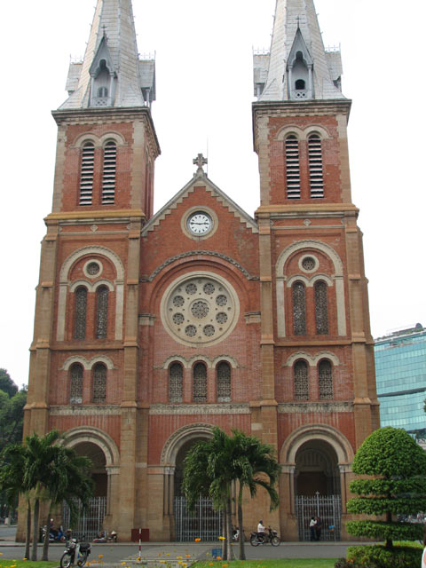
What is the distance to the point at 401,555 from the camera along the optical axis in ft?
72.1

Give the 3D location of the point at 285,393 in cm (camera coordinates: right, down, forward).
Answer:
(387, 587, 3950)

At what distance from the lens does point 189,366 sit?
1604 inches

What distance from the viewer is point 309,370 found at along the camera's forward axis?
131ft

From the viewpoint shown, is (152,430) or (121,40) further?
(121,40)

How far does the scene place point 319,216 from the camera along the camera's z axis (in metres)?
42.8

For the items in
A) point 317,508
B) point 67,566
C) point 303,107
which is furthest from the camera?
point 303,107

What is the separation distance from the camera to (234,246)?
42.7 m

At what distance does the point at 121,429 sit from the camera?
127ft

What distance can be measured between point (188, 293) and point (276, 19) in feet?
70.4

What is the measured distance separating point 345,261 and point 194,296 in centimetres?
883

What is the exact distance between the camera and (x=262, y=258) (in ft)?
136

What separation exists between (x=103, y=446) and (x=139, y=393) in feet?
11.1

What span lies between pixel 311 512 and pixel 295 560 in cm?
1239

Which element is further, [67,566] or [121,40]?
[121,40]

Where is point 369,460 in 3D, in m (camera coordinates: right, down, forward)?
(4.98, 5.61, 23.47)

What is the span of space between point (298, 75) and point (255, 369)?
64.6ft

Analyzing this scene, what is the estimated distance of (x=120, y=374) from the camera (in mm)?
40500

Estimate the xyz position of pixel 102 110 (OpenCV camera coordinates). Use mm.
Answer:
(-6868, -10784, 45844)

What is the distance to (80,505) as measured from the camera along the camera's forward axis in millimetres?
38031

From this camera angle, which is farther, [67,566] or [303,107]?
[303,107]

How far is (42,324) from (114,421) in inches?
271

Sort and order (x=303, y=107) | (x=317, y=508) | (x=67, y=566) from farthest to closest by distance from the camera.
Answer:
(x=303, y=107), (x=317, y=508), (x=67, y=566)
